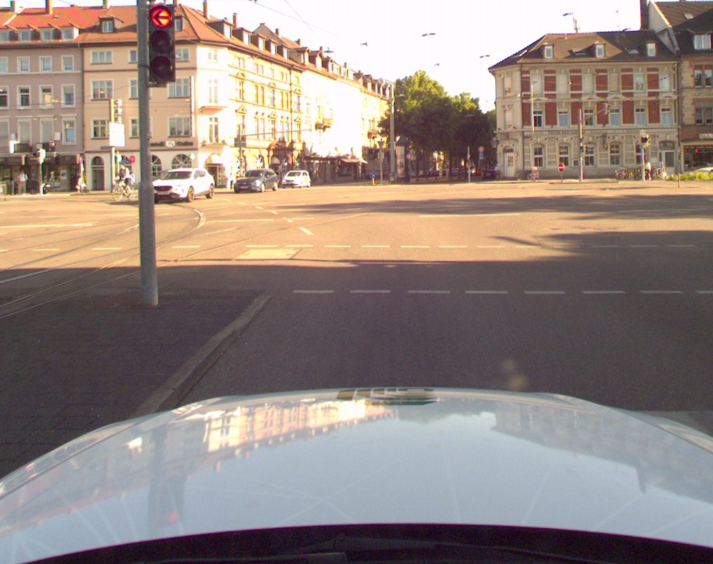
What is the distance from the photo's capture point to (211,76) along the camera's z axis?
56.4 m

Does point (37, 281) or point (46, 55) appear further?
point (46, 55)

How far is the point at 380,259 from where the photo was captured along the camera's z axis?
30.6ft

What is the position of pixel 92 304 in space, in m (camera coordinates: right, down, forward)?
(-2.80, 0.20, 6.57)

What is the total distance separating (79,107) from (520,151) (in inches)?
1708

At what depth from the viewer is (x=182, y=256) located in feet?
32.8

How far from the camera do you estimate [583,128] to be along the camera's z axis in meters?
54.6

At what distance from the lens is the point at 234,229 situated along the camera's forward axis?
14.1 metres

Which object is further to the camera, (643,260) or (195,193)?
(195,193)

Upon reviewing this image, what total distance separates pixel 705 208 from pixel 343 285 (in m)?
14.6

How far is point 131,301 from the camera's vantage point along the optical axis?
6694mm

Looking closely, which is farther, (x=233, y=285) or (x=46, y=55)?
(x=46, y=55)

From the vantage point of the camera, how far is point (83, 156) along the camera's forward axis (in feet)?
189

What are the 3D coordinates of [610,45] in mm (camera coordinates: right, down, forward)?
(25525, -23123, 55293)

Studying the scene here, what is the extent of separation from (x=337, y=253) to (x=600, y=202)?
13807 millimetres

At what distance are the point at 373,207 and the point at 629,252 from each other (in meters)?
11.3

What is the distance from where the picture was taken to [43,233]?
1438 centimetres

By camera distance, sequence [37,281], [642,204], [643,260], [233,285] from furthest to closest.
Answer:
[642,204] > [643,260] > [37,281] > [233,285]

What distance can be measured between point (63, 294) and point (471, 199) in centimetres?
1838

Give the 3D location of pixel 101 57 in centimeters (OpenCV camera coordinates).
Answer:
(-2530, -2177, 5636)

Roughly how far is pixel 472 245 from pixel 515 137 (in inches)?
1921

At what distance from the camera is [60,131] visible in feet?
189

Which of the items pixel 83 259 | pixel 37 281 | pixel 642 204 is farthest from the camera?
pixel 642 204
